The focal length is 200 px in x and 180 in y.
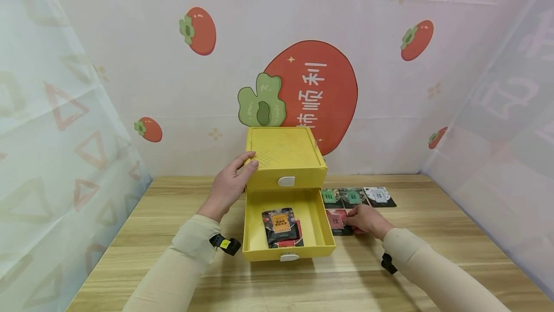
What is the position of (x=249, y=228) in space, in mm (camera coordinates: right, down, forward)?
(-78, 191, 482)

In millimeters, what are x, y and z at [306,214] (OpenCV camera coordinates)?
(61, 163, 513)

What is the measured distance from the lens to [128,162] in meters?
0.627

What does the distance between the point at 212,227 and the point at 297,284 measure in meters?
0.256

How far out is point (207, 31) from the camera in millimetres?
431

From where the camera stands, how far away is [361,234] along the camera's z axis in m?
0.553

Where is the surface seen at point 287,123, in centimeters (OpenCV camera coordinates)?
(1.5, -10.9, 61.4)

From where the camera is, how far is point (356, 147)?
682mm

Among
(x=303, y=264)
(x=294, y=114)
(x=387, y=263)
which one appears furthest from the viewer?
(x=294, y=114)

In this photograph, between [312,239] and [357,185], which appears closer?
[312,239]

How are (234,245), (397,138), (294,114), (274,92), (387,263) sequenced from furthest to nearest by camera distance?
1. (397,138)
2. (294,114)
3. (274,92)
4. (387,263)
5. (234,245)

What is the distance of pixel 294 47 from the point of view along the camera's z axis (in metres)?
0.478

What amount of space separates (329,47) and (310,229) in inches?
18.91

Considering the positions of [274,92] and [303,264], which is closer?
[303,264]

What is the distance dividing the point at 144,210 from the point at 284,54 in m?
0.608

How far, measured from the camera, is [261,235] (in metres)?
0.472

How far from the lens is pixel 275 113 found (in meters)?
0.577

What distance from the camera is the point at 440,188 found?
71.4cm

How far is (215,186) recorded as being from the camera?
0.398 meters

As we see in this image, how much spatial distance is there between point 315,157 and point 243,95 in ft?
0.879

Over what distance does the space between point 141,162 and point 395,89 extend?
0.836 metres

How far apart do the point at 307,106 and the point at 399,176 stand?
49.1cm

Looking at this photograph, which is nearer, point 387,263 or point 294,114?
point 387,263
